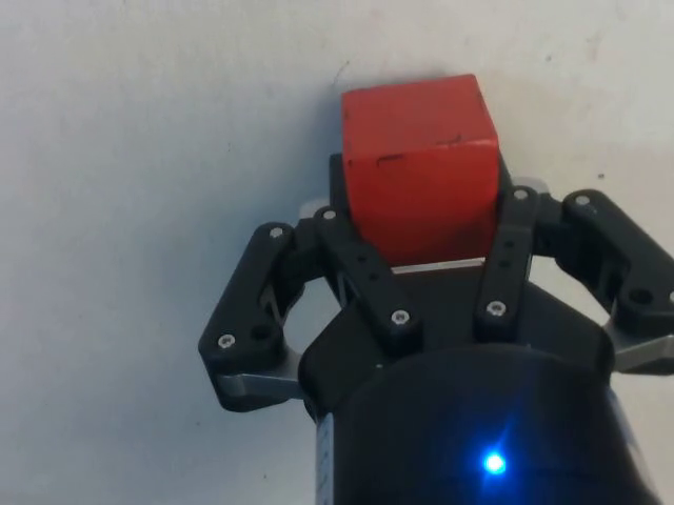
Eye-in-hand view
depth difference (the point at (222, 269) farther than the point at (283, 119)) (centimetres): 5.3
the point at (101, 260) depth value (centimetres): 31.5
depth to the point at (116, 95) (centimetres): 26.0
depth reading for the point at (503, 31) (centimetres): 24.3
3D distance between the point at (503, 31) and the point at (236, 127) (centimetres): 11.3
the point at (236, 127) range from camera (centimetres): 26.9
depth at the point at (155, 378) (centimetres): 37.2
